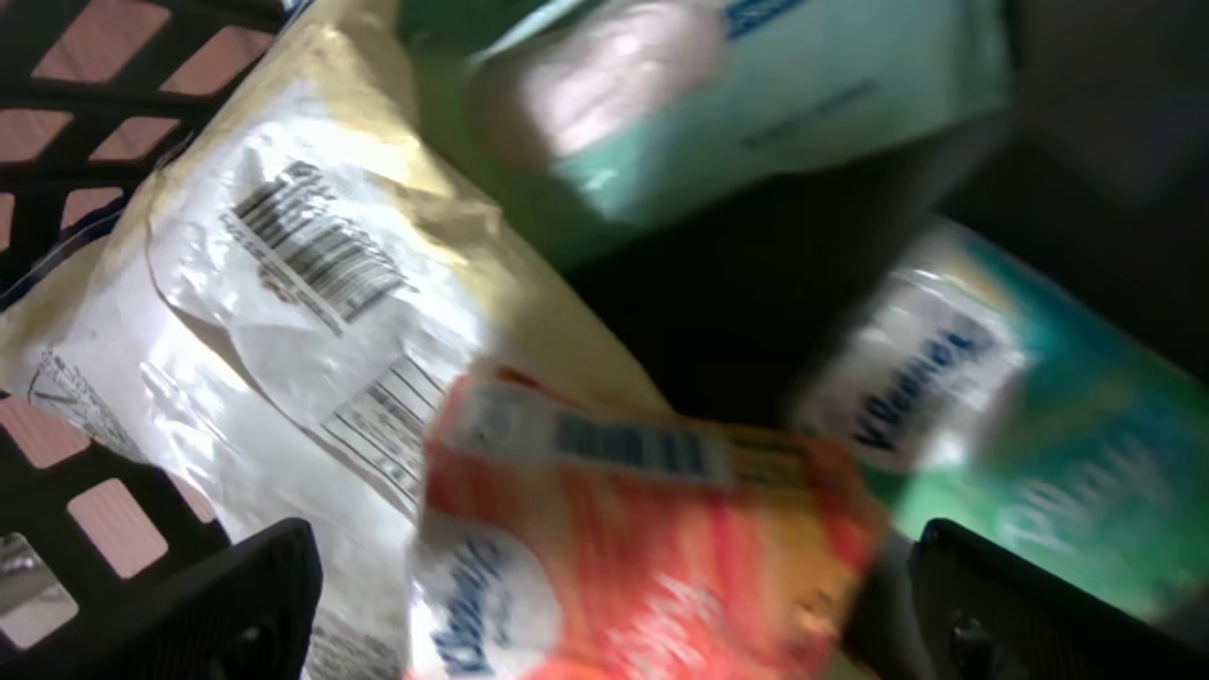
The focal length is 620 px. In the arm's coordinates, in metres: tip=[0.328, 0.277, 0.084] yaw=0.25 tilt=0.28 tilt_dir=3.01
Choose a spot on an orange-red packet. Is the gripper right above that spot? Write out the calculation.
Orange-red packet: at (645, 548)
Going straight down, the gripper lands at: (603, 557)
Error right in the image ≈ 0.007 m
Error up in the image ≈ 0.002 m
Image right, in the arm's axes = (cos(yaw), sin(yaw)) = (cos(0.25), sin(0.25)) = (0.969, 0.247)
Image up, in the arm's axes = (-sin(yaw), cos(yaw)) = (-0.247, 0.969)
Move = error right × image right + error up × image up = 0.007 × (0.969, 0.247) + 0.002 × (-0.247, 0.969) = (0.006, 0.004) m
Target = tip + move = (0.328, 0.277) + (0.006, 0.004) = (0.334, 0.281) m
Length of the move = √(0.006² + 0.004²) = 0.007 m
Lined up (within 0.02 m)? 0.007 < 0.02, so yes
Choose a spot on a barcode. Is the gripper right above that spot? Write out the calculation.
Barcode: at (322, 246)
Going straight down, the gripper lands at: (603, 557)
Error right in the image ≈ -0.050 m
Error up in the image ≈ 0.044 m
Image right, in the arm's axes = (cos(yaw), sin(yaw)) = (cos(0.25), sin(0.25)) = (0.969, 0.247)
Image up, in the arm's axes = (-sin(yaw), cos(yaw)) = (-0.247, 0.969)
Move = error right × image right + error up × image up = -0.050 × (0.969, 0.247) + 0.044 × (-0.247, 0.969) = (-0.059, 0.030) m
Target = tip + move = (0.328, 0.277) + (-0.059, 0.030) = (0.269, 0.307) m
Length of the move = √((-0.059)² + 0.030²) = 0.066 m
Lined up (within 0.02 m)? 0.066 ≥ 0.02, so no
